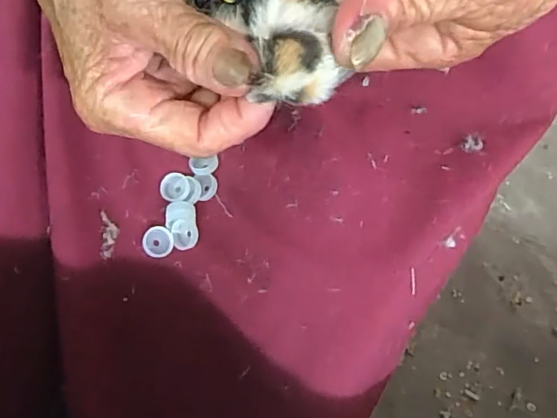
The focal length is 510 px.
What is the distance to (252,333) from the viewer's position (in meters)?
0.243

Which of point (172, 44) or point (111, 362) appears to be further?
point (111, 362)

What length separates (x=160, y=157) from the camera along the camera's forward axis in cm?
28.5

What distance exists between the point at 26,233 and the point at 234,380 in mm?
124

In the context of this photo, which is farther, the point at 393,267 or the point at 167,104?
the point at 393,267

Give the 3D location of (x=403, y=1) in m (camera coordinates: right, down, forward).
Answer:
(0.040, -0.068, 0.170)

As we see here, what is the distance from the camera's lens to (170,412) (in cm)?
24.6

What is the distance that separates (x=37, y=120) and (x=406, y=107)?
7.41 inches

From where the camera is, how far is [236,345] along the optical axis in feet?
0.805

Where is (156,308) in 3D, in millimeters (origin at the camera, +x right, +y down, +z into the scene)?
(-65, 52, 267)

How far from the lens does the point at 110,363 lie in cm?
24.7

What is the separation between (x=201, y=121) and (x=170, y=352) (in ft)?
0.415

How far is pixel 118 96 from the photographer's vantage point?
0.614 feet

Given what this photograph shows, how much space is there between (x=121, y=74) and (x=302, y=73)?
2.79 inches

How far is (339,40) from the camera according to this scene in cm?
17.2

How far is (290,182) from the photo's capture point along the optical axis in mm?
254

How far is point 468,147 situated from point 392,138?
0.035 m

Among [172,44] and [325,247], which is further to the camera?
[325,247]

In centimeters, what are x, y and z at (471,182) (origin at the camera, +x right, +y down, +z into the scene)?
(8.8, -1.3, 25.2)

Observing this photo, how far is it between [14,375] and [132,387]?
0.055 metres

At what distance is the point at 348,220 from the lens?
0.243m
